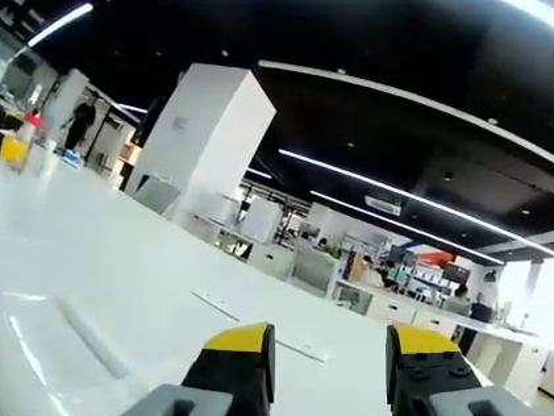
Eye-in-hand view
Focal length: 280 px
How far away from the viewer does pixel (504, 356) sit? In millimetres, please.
1841

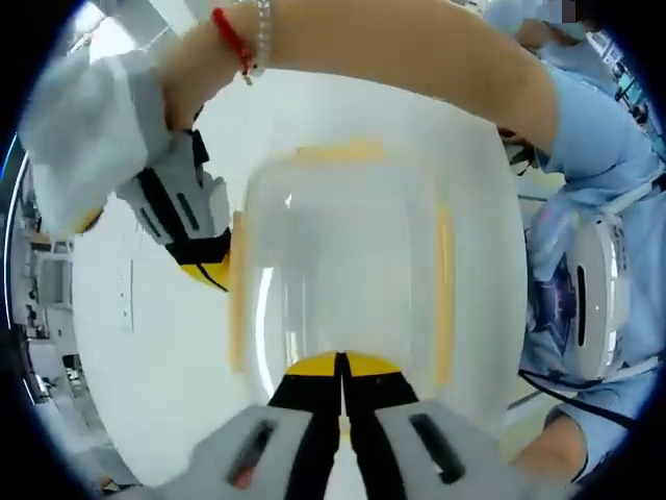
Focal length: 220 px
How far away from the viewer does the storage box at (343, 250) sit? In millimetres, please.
212

